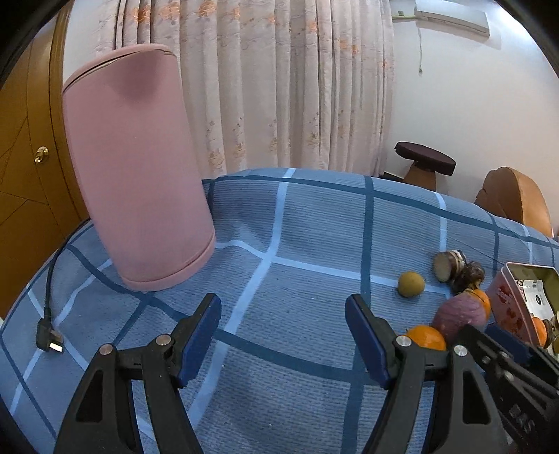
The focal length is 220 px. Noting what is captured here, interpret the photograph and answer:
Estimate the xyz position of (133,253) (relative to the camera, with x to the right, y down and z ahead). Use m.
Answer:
(-0.138, 0.012, 0.166)

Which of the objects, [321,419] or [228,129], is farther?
[228,129]

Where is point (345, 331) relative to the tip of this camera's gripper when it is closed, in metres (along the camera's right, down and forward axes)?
(0.052, 0.039, 0.029)

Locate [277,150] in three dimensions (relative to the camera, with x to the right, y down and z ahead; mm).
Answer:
(-19, -501, 1122)

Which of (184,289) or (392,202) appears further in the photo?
(392,202)

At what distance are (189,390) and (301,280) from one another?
14.2 centimetres

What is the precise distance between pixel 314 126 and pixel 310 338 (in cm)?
121.9

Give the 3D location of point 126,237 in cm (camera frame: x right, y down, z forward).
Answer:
(-13.8, -0.3, 15.6)

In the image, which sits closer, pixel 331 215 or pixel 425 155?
pixel 331 215

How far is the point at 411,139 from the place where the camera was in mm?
1880

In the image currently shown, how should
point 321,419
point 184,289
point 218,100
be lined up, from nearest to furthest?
1. point 321,419
2. point 184,289
3. point 218,100

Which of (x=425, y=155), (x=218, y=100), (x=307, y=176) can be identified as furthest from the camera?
(x=425, y=155)

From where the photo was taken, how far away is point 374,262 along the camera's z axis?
0.215 m

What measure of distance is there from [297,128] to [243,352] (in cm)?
123.9

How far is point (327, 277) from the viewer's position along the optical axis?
0.209 metres

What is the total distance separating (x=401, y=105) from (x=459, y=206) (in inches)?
92.55

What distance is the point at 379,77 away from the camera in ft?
4.612

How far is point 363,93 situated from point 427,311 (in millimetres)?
1940

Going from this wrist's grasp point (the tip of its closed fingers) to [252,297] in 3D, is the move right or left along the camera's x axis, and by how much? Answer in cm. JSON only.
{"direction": "left", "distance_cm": 2.5}

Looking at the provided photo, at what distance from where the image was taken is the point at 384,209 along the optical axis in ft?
0.753

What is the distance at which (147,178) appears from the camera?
14.5 cm

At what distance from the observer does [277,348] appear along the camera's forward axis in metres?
0.149

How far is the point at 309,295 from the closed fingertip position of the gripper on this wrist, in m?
0.067

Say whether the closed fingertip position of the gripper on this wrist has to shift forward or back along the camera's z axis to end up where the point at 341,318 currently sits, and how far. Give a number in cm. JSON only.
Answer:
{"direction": "forward", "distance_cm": 4.0}

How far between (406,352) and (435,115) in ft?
8.358

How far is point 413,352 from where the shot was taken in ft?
0.206

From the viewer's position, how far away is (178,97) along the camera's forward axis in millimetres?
144
